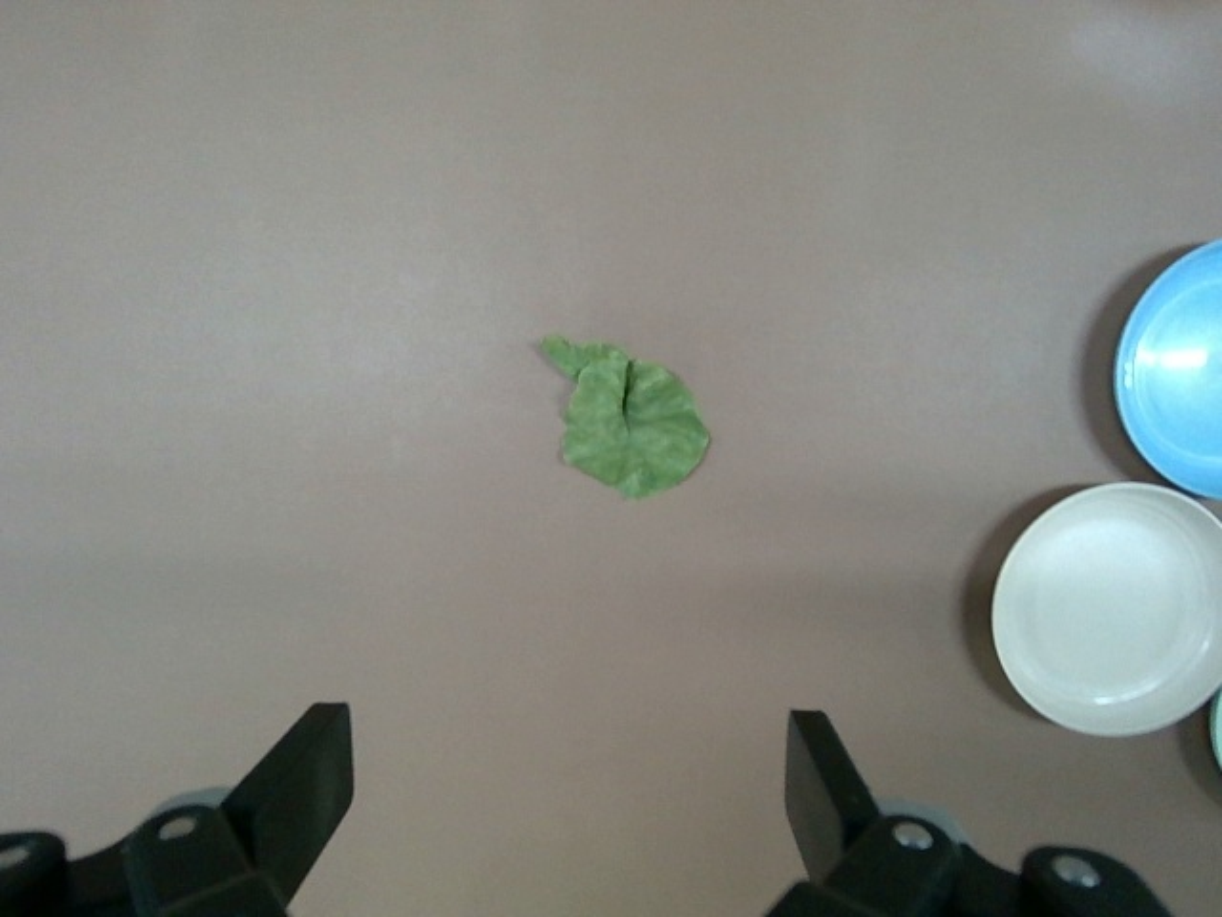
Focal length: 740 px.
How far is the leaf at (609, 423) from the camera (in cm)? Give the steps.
Real size ≈ 9.8 cm
Edges: (582, 471), (645, 361)
Apparent size = √((645 − 582)² + (471 − 361)²) = 127 px
Depth = focal length × real size ÷ apparent size = 740 × 9.8 ÷ 127 = 57.1 cm
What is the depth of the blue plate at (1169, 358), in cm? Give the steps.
Real size ≈ 15.9 cm
Edges: (1168, 268), (1168, 480)
Apparent size = 480 − 268 = 212 px
Depth = focal length × real size ÷ apparent size = 740 × 15.9 ÷ 212 = 55.5 cm
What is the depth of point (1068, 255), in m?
0.566
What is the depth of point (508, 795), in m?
0.607
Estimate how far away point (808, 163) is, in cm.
56.1
